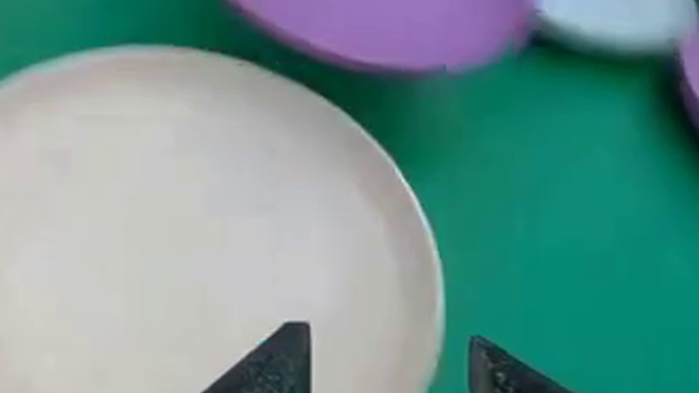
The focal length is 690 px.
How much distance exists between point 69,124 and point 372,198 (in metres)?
0.135

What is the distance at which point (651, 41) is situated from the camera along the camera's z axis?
46.9cm

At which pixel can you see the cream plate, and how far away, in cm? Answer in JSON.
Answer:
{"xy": [141, 247], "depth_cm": 27.1}

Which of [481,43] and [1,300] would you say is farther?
[481,43]

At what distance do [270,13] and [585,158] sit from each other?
20.1cm

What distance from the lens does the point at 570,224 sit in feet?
1.189

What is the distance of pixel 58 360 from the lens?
0.749 ft

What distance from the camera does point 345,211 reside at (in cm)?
30.7

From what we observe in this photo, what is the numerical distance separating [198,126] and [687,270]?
261mm

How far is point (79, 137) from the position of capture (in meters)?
0.288

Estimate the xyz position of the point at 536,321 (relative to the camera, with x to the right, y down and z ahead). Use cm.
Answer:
(8.5, 5.8, 31.6)

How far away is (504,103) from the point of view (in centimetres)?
41.1

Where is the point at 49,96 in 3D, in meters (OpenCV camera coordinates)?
(-0.127, -0.042, 0.284)

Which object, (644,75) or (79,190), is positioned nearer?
(79,190)

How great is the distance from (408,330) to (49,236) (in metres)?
0.143

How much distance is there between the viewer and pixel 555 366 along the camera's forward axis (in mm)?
303

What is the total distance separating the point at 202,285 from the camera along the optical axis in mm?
269

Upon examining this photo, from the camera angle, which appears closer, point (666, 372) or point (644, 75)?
point (666, 372)
